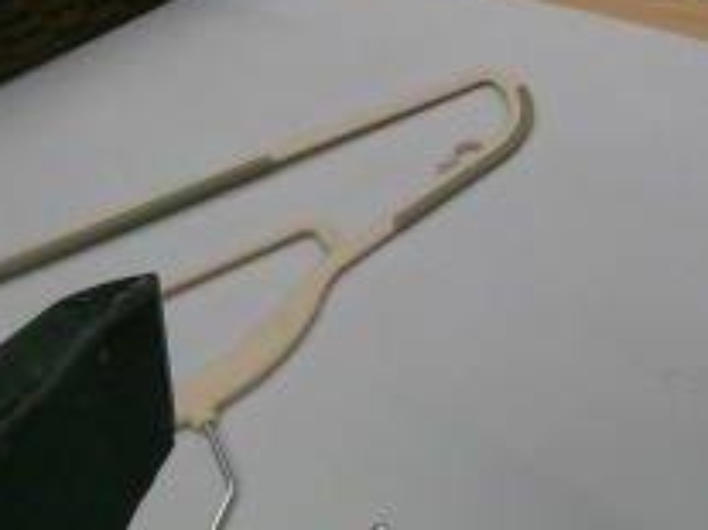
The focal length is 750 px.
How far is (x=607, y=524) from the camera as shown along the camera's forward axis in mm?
207

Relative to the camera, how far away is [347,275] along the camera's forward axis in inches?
11.79

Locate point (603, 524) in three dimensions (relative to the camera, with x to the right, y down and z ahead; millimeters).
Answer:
(72, 75, 208)

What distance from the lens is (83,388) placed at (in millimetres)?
77

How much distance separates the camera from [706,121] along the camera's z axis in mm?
336

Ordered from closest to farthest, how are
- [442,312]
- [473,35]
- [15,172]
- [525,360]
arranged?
[525,360]
[442,312]
[15,172]
[473,35]

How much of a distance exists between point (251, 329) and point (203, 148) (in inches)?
5.20

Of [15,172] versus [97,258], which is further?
[15,172]

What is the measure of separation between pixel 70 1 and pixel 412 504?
39.0 cm

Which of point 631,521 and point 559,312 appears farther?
point 559,312

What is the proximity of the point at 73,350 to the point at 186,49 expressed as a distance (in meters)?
0.42

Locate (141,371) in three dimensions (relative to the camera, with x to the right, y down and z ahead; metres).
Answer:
(-0.024, 0.012, 0.088)

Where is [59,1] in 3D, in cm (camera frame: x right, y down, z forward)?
(-17.6, -15.9, 46.8)

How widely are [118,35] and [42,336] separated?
0.46 metres

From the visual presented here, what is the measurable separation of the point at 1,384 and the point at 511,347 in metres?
0.21

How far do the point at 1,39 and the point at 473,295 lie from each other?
1.094 feet

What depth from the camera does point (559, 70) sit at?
38.8 cm

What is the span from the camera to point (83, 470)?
7.7cm

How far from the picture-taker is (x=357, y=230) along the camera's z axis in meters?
0.32

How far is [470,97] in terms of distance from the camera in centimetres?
38.1

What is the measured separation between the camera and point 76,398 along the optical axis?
0.249 ft

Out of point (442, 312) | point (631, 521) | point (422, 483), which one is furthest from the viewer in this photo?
point (442, 312)

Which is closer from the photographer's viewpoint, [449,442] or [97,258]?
[449,442]
